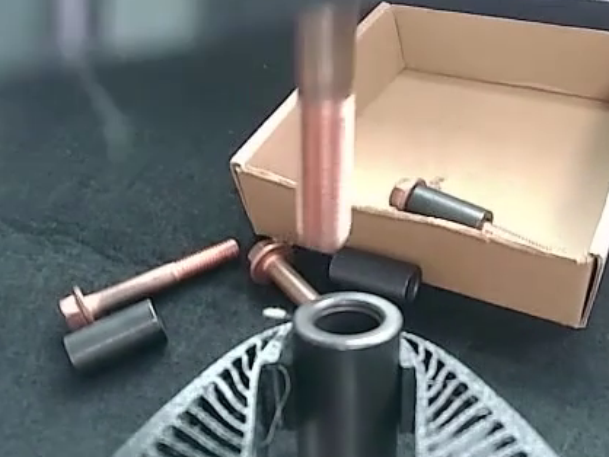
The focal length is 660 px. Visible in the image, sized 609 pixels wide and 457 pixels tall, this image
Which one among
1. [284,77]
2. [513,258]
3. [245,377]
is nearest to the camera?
[245,377]

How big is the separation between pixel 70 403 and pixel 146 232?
0.103 m

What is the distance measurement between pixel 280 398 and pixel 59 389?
0.193 m

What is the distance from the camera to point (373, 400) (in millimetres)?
118

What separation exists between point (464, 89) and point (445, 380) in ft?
0.967

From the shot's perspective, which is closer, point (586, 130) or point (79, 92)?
point (586, 130)

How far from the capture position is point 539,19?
0.450m

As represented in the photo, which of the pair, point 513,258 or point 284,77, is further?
point 284,77

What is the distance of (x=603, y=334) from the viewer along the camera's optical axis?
0.253 metres

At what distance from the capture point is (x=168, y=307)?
0.997 ft

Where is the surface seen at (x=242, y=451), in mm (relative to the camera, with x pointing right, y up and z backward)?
(-9, -33, -98)

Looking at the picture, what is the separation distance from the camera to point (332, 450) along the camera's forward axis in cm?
12.2

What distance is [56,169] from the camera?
1.366 feet

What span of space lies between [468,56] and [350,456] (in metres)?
0.307

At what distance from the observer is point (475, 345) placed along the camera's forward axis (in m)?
0.261

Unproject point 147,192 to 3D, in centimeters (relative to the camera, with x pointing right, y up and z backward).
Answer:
(-8.7, 2.0, -38.0)

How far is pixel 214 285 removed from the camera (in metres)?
0.309

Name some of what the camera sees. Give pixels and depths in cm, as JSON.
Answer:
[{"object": "loose bolt", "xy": [152, 278], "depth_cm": 29.8}]
